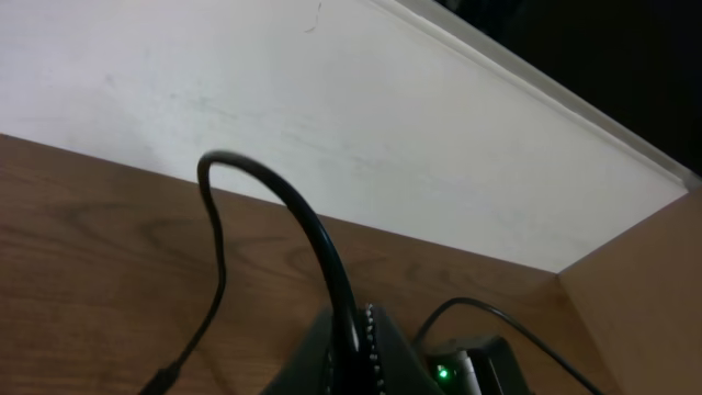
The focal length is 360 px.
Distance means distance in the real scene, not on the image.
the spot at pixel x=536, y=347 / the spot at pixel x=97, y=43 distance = 0.889m.
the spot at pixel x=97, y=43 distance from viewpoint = 0.384m.
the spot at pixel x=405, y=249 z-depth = 0.715m.
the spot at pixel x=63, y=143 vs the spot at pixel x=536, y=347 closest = The spot at pixel x=63, y=143.
